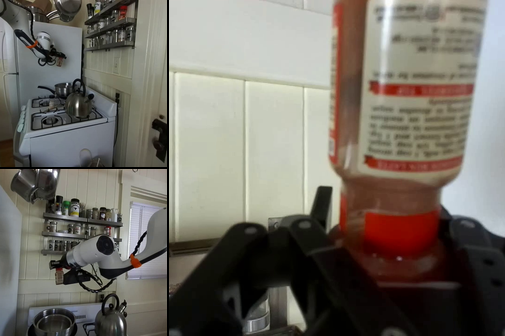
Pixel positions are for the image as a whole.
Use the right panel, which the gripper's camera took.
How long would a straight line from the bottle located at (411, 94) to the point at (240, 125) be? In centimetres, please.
35.1 cm
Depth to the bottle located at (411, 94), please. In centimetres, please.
9.7 cm
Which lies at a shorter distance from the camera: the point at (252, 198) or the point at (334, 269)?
the point at (334, 269)
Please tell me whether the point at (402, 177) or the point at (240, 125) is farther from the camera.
the point at (240, 125)
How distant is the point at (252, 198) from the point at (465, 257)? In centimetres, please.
35.8 cm
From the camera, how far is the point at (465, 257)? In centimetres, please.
10.3 cm
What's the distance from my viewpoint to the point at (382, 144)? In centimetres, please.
10.3 cm
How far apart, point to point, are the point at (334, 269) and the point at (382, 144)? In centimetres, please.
3.9 cm
